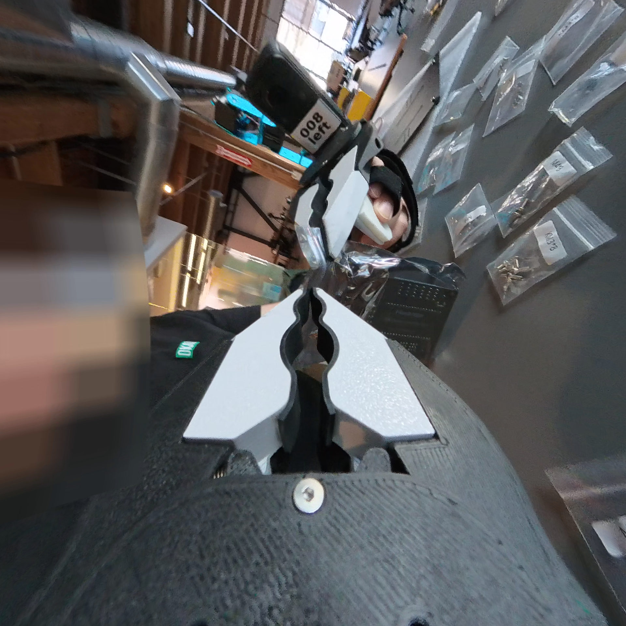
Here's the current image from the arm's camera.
From this vantage point, how far off is the surface at (561, 98), in feet?
0.6 ft
Estimate the real-world distance between the surface at (251, 258) and the surface at (194, 258). Answer in feet.
3.4 ft
What's the z-distance of the surface at (505, 425) from the camera, in feet?
0.5 ft
From the camera, how far is the surface at (198, 23), in feet?
13.3 ft
what is distance of the surface at (125, 128) to the camera
Answer in feet.
8.3 ft
